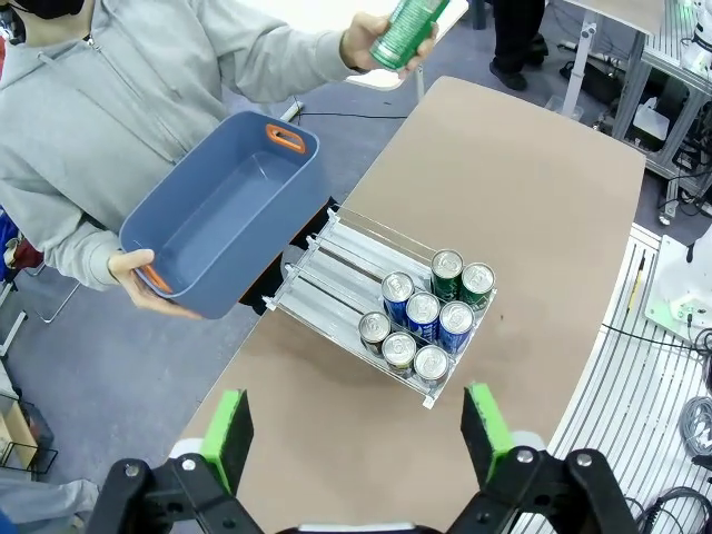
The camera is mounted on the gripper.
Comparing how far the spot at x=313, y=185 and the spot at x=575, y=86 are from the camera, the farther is the spot at x=575, y=86.
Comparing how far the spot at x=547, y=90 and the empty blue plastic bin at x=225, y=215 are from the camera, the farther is the spot at x=547, y=90.
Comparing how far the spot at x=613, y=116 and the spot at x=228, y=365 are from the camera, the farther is the spot at x=613, y=116.
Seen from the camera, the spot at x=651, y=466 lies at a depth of 62.8 cm.
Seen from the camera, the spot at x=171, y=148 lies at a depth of 63.7 cm.
